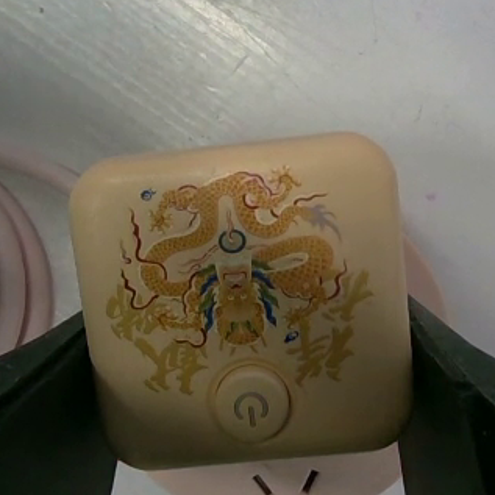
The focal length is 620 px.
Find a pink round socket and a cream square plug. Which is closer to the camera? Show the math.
Pink round socket: at (286, 491), depth ≈ 17.7 cm
Cream square plug: at (241, 270), depth ≈ 10.1 cm
Compare the depths: 10.1 < 17.7
Closer to the camera: cream square plug
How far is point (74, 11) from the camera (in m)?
0.188
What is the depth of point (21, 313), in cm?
19.4
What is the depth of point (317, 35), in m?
0.188
